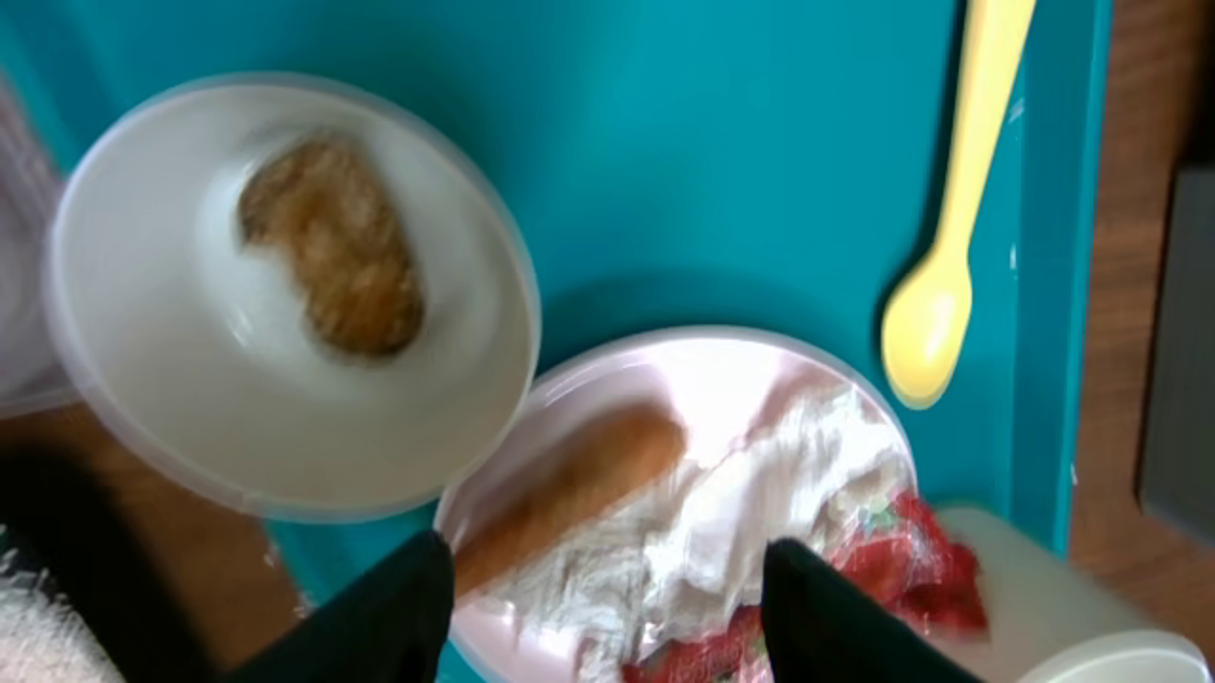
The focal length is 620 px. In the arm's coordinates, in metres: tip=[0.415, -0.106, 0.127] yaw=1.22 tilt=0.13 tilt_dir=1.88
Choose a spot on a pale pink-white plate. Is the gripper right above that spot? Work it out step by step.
Pale pink-white plate: pixel (710, 370)
Going straight down, the gripper lands at: (569, 308)
Error right in the picture ≈ 0.047 m
Error up in the picture ≈ -0.020 m
Picture right, in the arm's axes = (cos(yaw), sin(yaw)) = (cos(1.22), sin(1.22)) = (0.344, 0.939)
Picture up, in the arm's axes = (-sin(yaw), cos(yaw)) = (-0.939, 0.344)
Move = error right × picture right + error up × picture up = 0.047 × (0.344, 0.939) + (-0.020) × (-0.939, 0.344) = (0.035, 0.037) m
New position = tip + move = (0.415, -0.106) + (0.035, 0.037) = (0.450, -0.069) m
Length of the move = √(0.035² + 0.037²) = 0.051 m
Lined up (within 0.02 m)? 0.051 ≥ 0.02, so no
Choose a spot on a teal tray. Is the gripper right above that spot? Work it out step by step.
Teal tray: pixel (707, 139)
Going straight down, the gripper lands at: (569, 308)
Error right in the picture ≈ 0.044 m
Error up in the picture ≈ 0.055 m
Picture right, in the arm's axes = (cos(yaw), sin(yaw)) = (cos(1.22), sin(1.22)) = (0.344, 0.939)
Picture up, in the arm's axes = (-sin(yaw), cos(yaw)) = (-0.939, 0.344)
Move = error right × picture right + error up × picture up = 0.044 × (0.344, 0.939) + 0.055 × (-0.939, 0.344) = (-0.037, 0.060) m
New position = tip + move = (0.415, -0.106) + (-0.037, 0.060) = (0.378, -0.046) m
Length of the move = √((-0.037)² + 0.060²) = 0.070 m
Lined up (within 0.02 m)? 0.070 ≥ 0.02, so no
